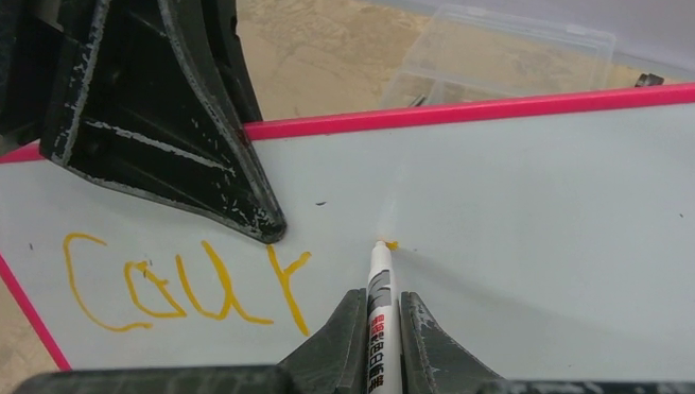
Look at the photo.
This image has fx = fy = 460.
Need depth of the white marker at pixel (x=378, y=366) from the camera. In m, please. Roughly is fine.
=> around 0.11m
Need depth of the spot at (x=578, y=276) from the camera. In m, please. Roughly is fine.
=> around 0.18m
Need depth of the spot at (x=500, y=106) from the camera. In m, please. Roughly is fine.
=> around 0.17m
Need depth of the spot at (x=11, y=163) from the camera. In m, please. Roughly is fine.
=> around 0.21m
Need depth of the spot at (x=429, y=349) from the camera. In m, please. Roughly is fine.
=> around 0.09m
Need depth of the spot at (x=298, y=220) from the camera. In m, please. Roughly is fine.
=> around 0.19m
